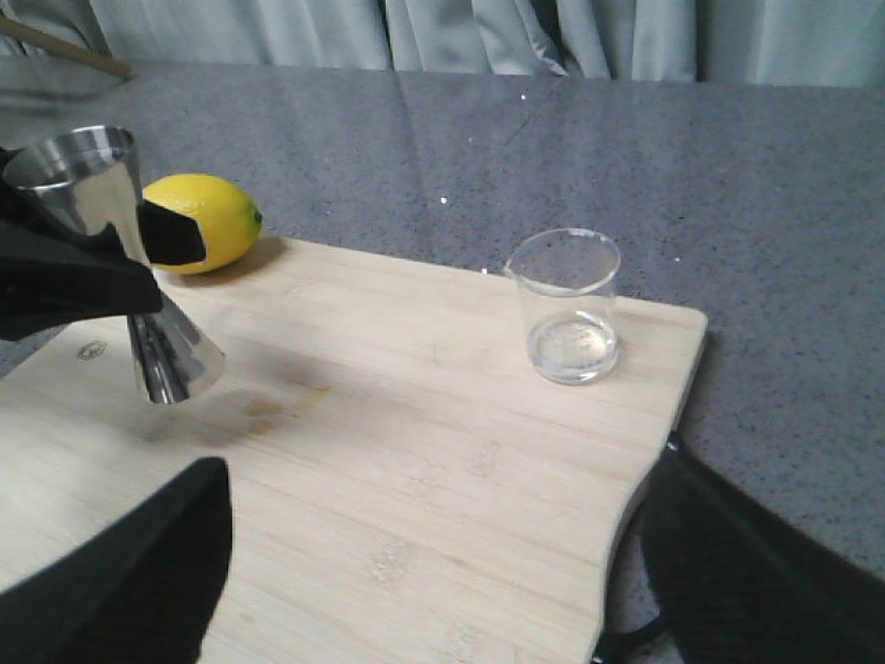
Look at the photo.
Move the jaws to point at the shiny jigger at pixel [93, 194]: how far each way?
A. left 123 mm, then up 27 mm B. right 123 mm, then up 27 mm C. right 123 mm, then down 27 mm D. left 123 mm, then down 27 mm

A

What left-right shift would put the TCP in line with the lemon at pixel [223, 208]?
A. right 136 mm B. left 136 mm

B

Does the TCP fall short of the shiny jigger at pixel [93, 194] after 230 mm along its heading?
A. No B. Yes

A

find the forward offset of the lemon at pixel [223, 208] from the fingertips along the approach axis
A. 325 mm B. 535 mm C. 198 mm D. 879 mm

A

